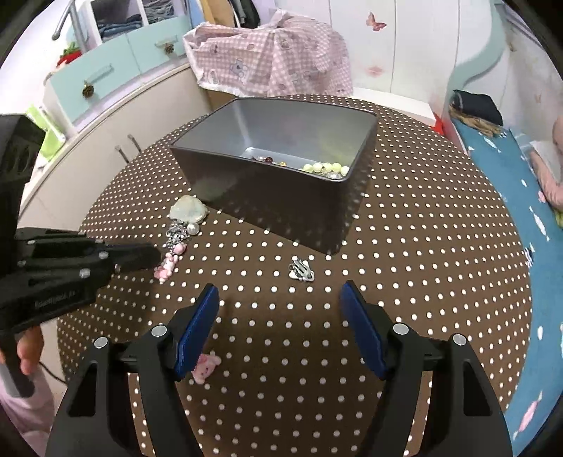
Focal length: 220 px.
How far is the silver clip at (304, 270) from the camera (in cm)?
15.8
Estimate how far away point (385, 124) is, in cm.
25.0
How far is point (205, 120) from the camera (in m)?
0.173
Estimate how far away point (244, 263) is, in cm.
15.9
